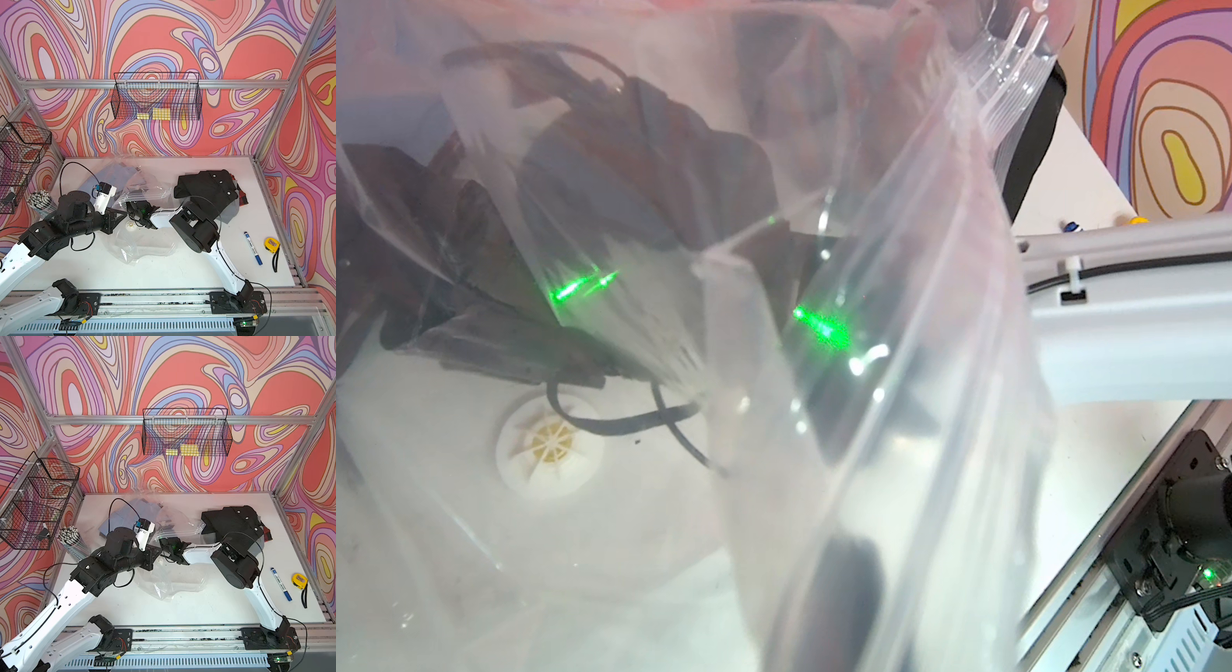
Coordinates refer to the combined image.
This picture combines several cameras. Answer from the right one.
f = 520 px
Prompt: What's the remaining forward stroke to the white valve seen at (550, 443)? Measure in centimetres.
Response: 16.2 cm

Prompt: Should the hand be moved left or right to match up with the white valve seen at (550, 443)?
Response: left

